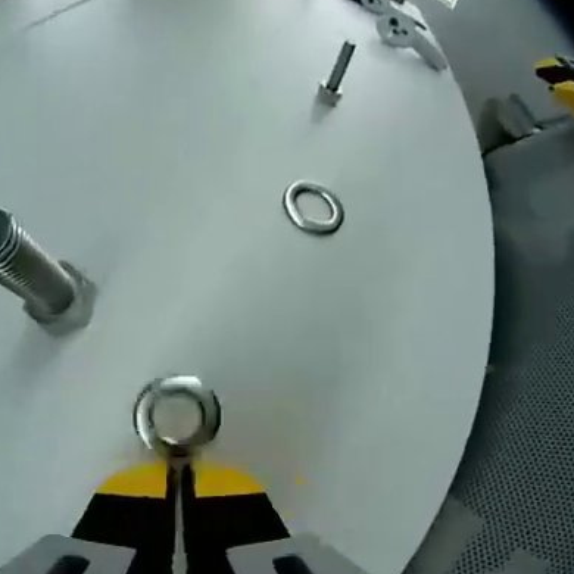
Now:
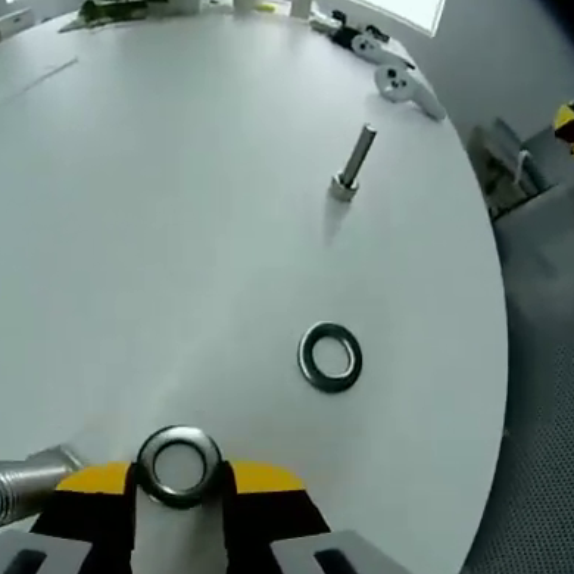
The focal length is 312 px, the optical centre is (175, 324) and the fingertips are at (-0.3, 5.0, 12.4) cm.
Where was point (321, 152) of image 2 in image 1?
[314, 71]
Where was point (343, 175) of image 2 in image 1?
[329, 82]
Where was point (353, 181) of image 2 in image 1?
[339, 87]
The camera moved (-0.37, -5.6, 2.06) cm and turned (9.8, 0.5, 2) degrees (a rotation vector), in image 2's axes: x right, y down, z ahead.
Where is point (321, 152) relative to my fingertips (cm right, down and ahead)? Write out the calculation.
In image 1: (314, 71)
Lens distortion: too large to triangulate
Depth by eye ≈ 20.6 cm
Right of the camera ≈ 12.0 cm
Down from the camera ≈ -14.1 cm
From the fingertips = (right, down, depth) − fingertips = (12.0, -14.1, 20.6) − (-0.3, 5.0, 12.4) = (12.3, -19.1, 8.2) cm
Is that point where the fingertips would close? no
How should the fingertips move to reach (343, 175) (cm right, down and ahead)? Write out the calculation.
In image 1: (329, 82)
Lens distortion: too large to triangulate
Depth by eye ≈ 16.9 cm
Right of the camera ≈ 11.3 cm
Down from the camera ≈ -9.9 cm
From the fingertips = (right, down, depth) − fingertips = (11.3, -9.9, 16.9) − (-0.3, 5.0, 12.4) = (11.6, -14.9, 4.5) cm
Is that point where the fingertips would close? no
